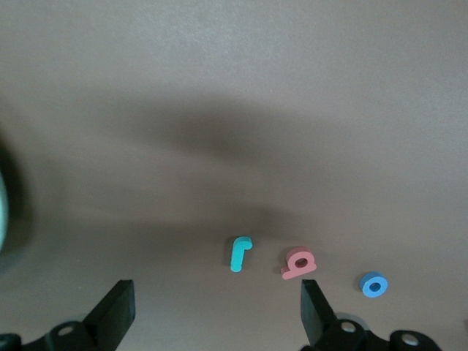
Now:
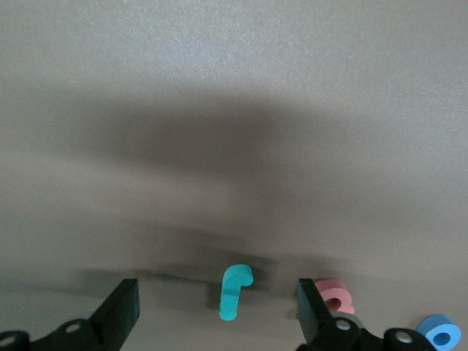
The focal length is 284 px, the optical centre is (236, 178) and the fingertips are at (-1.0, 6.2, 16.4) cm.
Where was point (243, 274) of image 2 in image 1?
[245, 242]
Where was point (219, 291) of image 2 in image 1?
[230, 253]
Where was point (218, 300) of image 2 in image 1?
[229, 259]
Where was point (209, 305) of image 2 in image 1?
[223, 263]
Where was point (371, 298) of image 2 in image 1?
[328, 260]
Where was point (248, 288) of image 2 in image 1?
[249, 250]
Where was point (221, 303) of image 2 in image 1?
[232, 261]
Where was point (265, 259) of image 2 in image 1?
[260, 231]
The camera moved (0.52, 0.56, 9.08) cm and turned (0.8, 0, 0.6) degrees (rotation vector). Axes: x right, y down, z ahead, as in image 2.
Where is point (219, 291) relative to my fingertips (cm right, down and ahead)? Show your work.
Same point in image 1: (230, 253)
Lens distortion: small
Without the rotation = (230, 253) rotated by (-0.8, 0, -0.6) degrees = (231, 257)
Parallax in y = 257 - 291 = -34 px
Pixels from centre = 257 - 178 = 79 px
Depth = (focal length · move down - pixels from centre · move ahead) / parallax = (284 · 0.56 - 79 · 9.08) / (-34) = (159.04 - 717.32) / (-34) = -558.28 / (-34) = 16.4 cm
Right of the camera = (x - centre x) · depth / focal length = (219 - 236) · 16.4 / 284 = -1.0 cm
Down from the camera = (y - centre y) · depth / focal length = (291 - 178) · 16.4 / 284 = 6.5 cm
From the fingertips = (right, down, depth) - fingertips = (-1.0, 6.5, 16.4) - (-1.0, 6.2, 16.4) = (0.0, 0.3, 0.0) cm
Is that point where the fingertips would close? yes
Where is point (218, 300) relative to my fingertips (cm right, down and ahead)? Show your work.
Same point in image 1: (229, 259)
Lens distortion: small
Without the rotation = (229, 259) rotated by (-0.8, 0, -0.6) degrees = (230, 263)
Parallax in y = 263 - 300 = -37 px
Pixels from centre = 263 - 178 = 85 px
Depth = (focal length · move down - pixels from centre · move ahead) / parallax = (284 · 0.56 - 85 · 9.08) / (-37) = (159.04 - 771.8) / (-37) = -612.76 / (-37) = 16.6 cm
Right of the camera = (x - centre x) · depth / focal length = (218 - 236) · 16.6 / 284 = -1.1 cm
Down from the camera = (y - centre y) · depth / focal length = (300 - 178) · 16.6 / 284 = 7.1 cm
From the fingertips = (right, down, depth) - fingertips = (-1.1, 7.1, 16.6) - (-1.0, 6.2, 16.4) = (-0.1, 0.9, 0.2) cm
Is that point where the fingertips would close? yes
